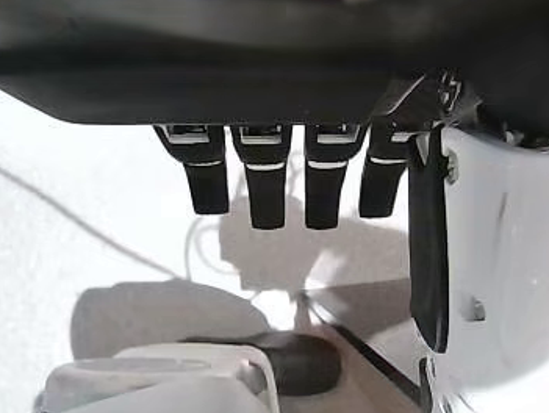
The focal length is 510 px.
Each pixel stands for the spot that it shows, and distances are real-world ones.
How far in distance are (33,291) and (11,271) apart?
2.9 cm

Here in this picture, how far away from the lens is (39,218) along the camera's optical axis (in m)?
0.525

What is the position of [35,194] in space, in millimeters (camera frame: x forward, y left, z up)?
(528, 239, 10)

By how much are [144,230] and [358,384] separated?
0.274 metres

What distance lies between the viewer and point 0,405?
49.8 cm

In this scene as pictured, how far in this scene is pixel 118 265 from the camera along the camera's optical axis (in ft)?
1.720

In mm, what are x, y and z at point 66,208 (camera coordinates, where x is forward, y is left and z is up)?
(528, 209, -4)

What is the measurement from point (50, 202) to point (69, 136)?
69 millimetres

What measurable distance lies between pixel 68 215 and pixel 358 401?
0.354m

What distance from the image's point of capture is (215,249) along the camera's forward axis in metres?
0.533

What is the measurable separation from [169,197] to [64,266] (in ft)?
0.410

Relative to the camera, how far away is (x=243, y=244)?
0.536 meters

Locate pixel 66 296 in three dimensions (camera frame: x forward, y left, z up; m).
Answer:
(0.516, 0.209, -0.091)

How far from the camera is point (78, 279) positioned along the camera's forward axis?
0.519 metres

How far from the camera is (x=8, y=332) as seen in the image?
508mm

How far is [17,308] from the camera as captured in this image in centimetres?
51.1

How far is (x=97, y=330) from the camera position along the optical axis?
51.4 cm

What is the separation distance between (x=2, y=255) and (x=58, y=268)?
0.179 feet
